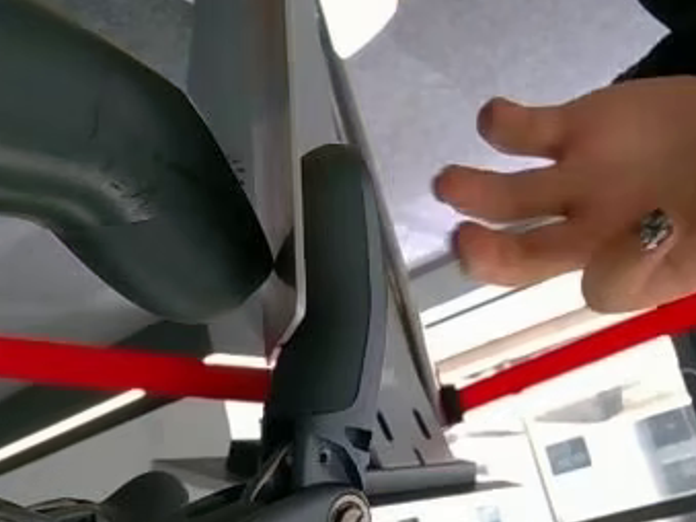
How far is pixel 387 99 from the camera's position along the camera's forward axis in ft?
7.660

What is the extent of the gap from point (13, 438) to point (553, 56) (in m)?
2.697

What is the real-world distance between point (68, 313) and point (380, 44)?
160.9 cm

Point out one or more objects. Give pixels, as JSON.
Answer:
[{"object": "thin flat card", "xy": [267, 58]}]

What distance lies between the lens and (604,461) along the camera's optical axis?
349.2 cm

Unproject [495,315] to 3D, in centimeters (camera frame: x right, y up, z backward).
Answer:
(62.4, -24.0, -385.0)

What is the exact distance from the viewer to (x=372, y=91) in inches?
89.39

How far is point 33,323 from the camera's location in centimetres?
307.2

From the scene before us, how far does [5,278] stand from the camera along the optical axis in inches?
105.16

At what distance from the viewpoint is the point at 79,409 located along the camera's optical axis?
3.538m

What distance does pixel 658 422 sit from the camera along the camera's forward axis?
134.80 inches

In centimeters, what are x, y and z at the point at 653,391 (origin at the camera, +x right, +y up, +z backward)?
(116.8, -50.8, -346.6)

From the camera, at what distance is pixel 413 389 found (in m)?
1.328
